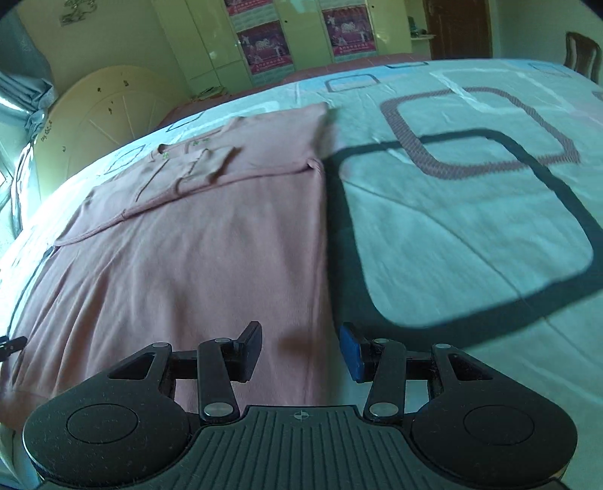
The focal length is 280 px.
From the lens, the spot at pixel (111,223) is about 35.3 cm away.
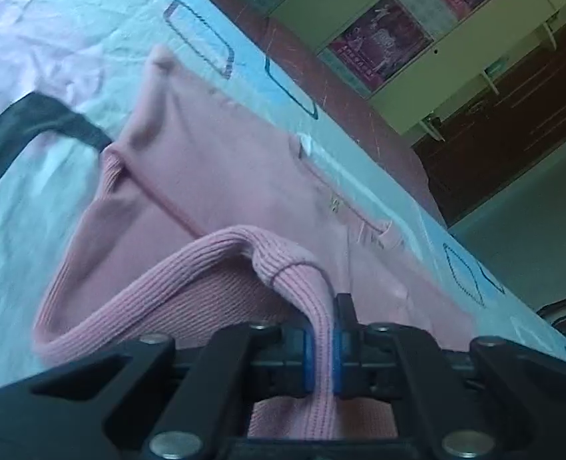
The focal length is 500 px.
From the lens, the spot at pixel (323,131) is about 65.3 cm away.
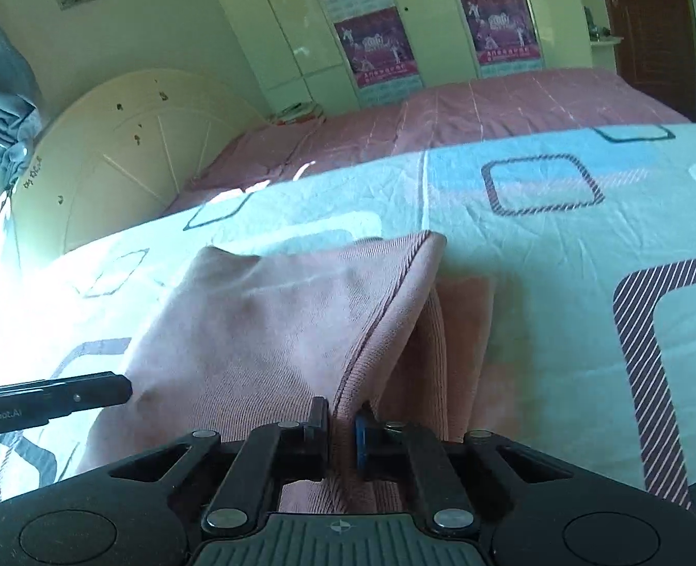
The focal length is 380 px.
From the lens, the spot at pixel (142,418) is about 17.7 cm away.
